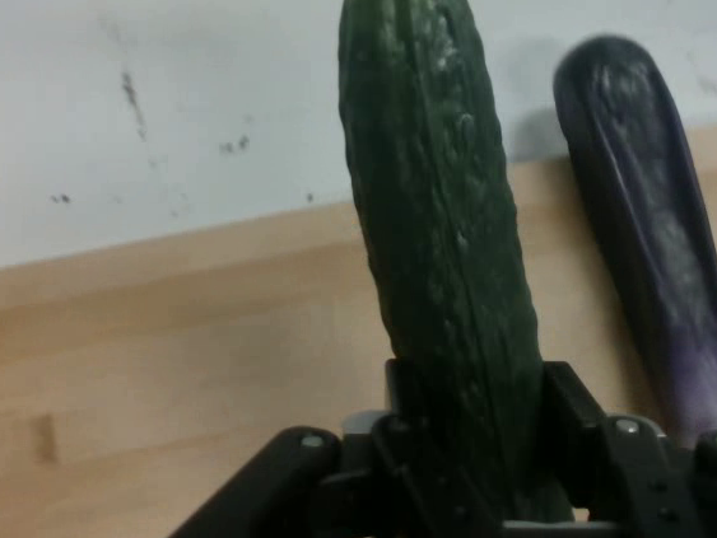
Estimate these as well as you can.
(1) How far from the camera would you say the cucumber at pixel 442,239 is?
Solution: 0.147 metres
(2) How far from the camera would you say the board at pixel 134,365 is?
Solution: 0.333 metres
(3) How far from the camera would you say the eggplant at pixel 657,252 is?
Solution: 0.301 metres
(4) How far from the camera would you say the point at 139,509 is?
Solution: 0.318 metres
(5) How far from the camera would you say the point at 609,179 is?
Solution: 0.310 metres
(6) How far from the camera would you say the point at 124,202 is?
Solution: 0.370 metres
